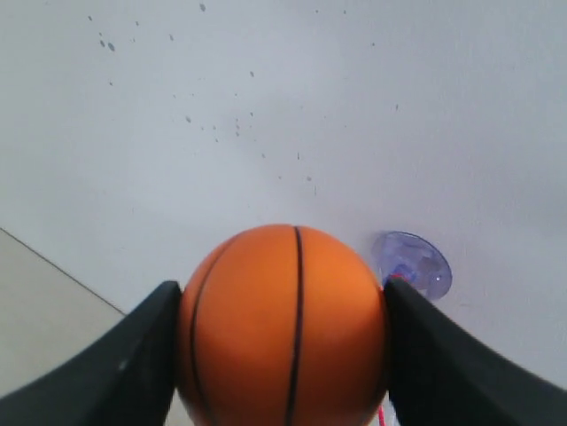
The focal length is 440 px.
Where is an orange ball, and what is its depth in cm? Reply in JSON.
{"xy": [282, 330], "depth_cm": 9.0}
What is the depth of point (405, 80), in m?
0.169
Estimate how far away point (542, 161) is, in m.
0.157
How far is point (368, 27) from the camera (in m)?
0.166
